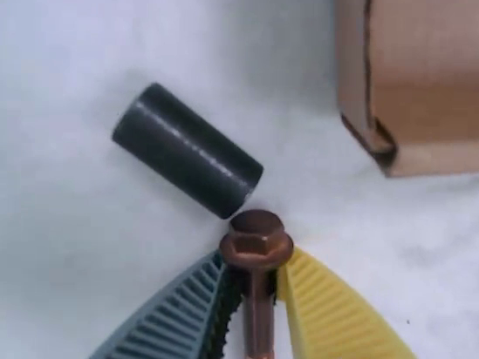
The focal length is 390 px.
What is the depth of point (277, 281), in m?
0.118
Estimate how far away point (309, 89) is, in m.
0.110
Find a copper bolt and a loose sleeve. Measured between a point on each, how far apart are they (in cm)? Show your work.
Copper bolt: pixel (257, 303), depth ~ 11.7 cm
Loose sleeve: pixel (186, 150), depth ~ 10.1 cm
Difference in the image plane ~ 4.8 cm
Depth difference = 11.7 - 10.1 = 1.6 cm
Distance = sqrt(difference in the image plane**2 + depth difference**2) = sqrt(4.8**2 + 1.6**2) = 5.1 cm
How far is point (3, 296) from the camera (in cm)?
14.2
